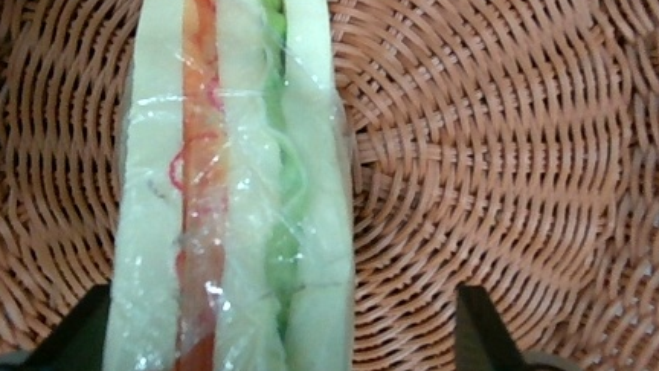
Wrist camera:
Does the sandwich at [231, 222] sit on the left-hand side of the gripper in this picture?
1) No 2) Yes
2
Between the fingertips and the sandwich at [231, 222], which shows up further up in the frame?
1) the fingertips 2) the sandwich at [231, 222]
2
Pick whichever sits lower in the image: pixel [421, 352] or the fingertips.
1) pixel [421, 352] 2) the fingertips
1
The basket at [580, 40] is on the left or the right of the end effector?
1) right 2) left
1
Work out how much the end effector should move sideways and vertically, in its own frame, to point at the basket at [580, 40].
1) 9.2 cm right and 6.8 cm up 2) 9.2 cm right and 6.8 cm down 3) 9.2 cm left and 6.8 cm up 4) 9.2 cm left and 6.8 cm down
1
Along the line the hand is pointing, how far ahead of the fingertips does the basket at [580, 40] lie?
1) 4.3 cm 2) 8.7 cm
1
